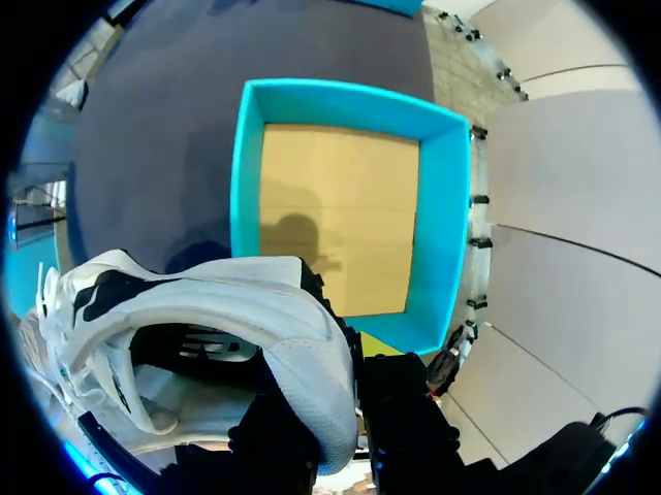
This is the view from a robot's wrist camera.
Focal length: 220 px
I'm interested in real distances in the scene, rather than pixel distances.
Estimate the distance that separates the spot at x=413, y=360 and the spot at x=455, y=324. Reply in plain English.

A straight line from the spot at x=413, y=360 to the spot at x=455, y=324 would be 1.81 m long.

If I'm looking through this camera, how far away is the spot at x=413, y=360? Reply in plain English.

The estimated depth of the spot at x=413, y=360 from the camera is 0.08 m.

Is the spot at x=477, y=212 in excess of 3 m from the lens? (yes/no)

no

